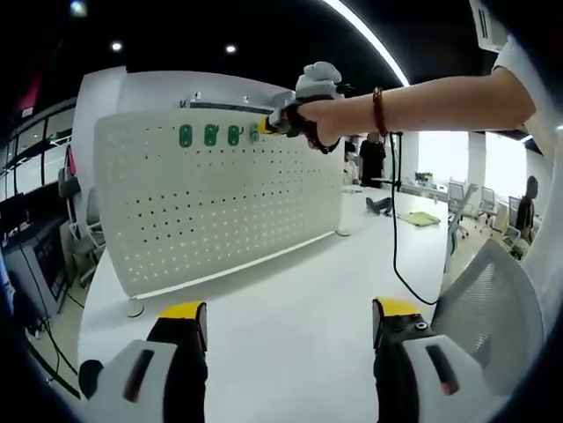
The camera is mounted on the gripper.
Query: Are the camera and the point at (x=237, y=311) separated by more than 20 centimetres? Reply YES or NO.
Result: YES.
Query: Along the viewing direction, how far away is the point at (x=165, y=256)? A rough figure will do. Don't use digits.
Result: Thirty-two centimetres.
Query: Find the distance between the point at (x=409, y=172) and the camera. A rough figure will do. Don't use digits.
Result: Four hundred fifty-seven centimetres.
